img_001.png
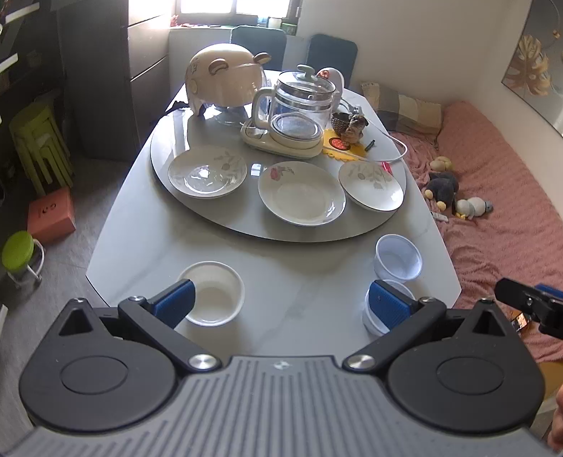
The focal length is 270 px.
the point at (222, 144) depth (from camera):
728 mm
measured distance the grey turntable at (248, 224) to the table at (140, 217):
248 mm
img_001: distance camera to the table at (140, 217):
551 mm
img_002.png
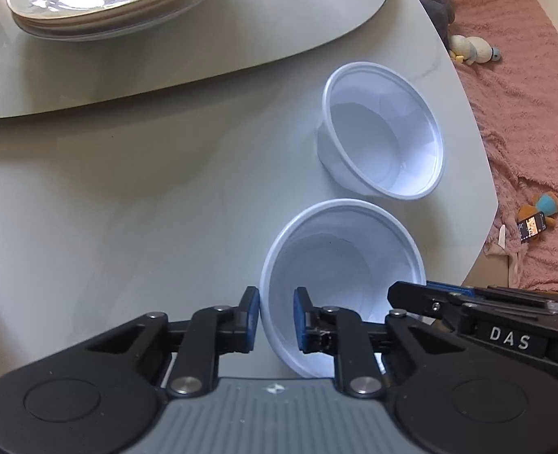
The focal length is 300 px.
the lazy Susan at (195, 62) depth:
198 mm
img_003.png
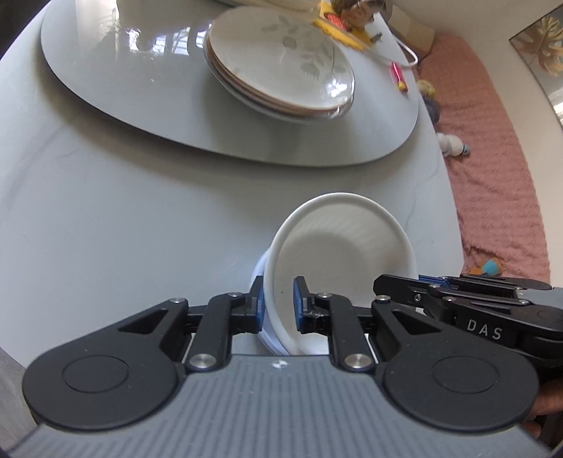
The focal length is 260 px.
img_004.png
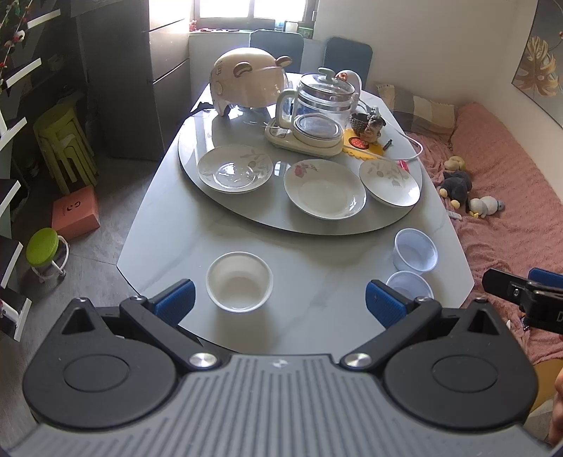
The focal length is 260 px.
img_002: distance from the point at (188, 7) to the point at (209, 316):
206 mm
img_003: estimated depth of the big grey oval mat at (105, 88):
210 mm
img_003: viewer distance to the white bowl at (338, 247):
198 mm
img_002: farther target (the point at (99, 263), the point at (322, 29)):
The point at (322, 29)
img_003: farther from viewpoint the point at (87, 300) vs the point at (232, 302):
The point at (87, 300)
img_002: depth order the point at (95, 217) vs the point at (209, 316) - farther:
The point at (95, 217)
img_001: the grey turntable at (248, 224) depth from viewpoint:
568 mm
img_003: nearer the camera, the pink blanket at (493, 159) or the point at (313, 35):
The point at (313, 35)
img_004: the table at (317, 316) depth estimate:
475 mm
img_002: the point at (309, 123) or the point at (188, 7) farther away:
The point at (309, 123)
